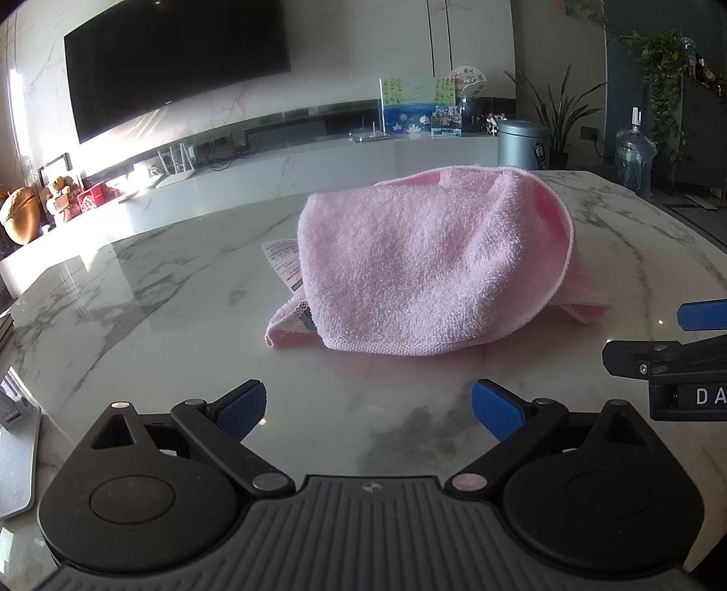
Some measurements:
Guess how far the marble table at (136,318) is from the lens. 11.4 in
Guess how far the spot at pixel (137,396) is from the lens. 8.1 in
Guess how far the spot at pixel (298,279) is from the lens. 9.5 in
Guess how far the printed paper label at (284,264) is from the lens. 9.9 in
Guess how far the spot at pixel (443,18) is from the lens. 49.7 in
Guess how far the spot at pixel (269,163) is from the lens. 53.5 in
